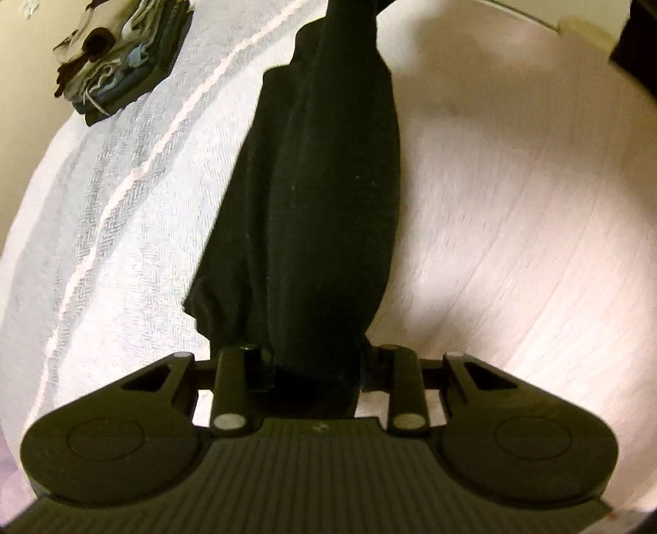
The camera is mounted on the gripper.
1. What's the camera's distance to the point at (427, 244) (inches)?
Looks like 8.6 in.
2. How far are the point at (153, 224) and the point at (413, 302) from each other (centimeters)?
Roughly 31.6 cm in a straight line.
